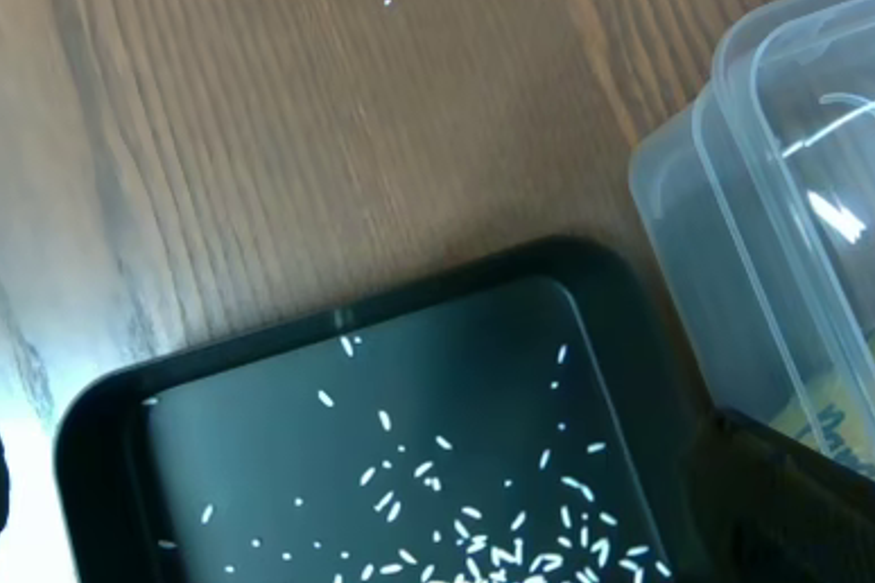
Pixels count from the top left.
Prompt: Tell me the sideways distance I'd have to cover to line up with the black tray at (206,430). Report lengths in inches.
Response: left: 1.8

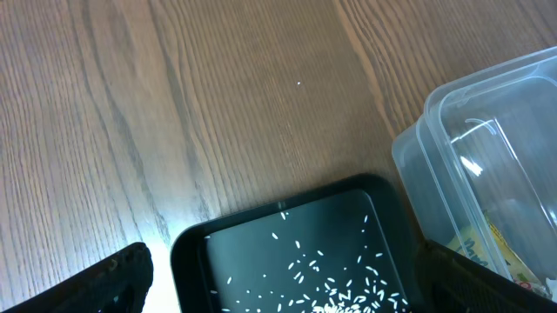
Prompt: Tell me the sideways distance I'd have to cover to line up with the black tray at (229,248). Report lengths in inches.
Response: left: 1.8

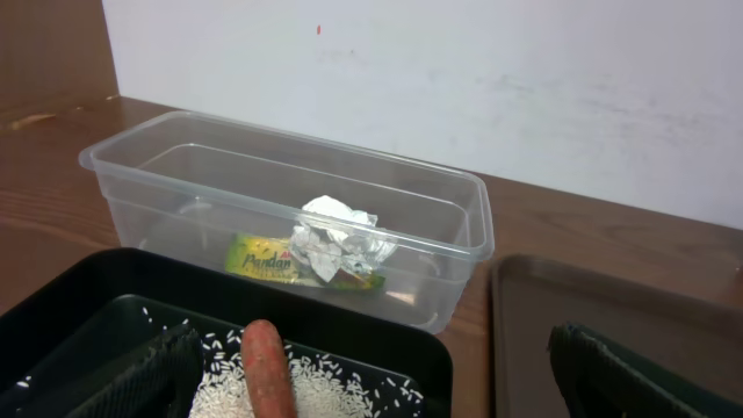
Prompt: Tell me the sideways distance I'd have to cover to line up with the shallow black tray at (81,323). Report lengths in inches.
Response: left: 8.4

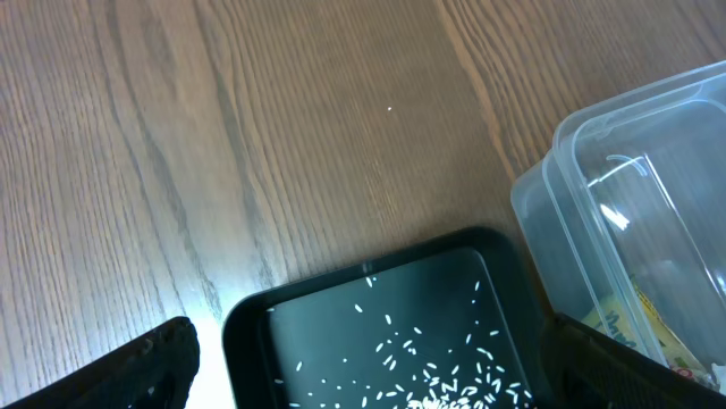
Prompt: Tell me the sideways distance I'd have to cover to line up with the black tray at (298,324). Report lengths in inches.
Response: left: 1.8

